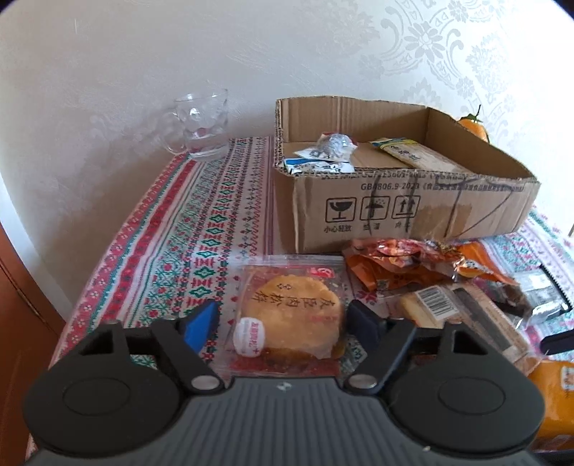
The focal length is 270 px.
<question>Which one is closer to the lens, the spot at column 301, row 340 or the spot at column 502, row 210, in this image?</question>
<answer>Between the spot at column 301, row 340 and the spot at column 502, row 210, the lens is nearest to the spot at column 301, row 340.</answer>
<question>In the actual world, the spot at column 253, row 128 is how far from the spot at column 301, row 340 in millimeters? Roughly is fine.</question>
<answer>The straight-line distance between the spot at column 253, row 128 and the spot at column 301, row 340 is 383 mm.</answer>
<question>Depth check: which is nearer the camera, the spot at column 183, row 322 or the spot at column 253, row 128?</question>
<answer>Comparing how far the spot at column 183, row 322 and the spot at column 253, row 128 are from the camera, the nearer is the spot at column 183, row 322.</answer>
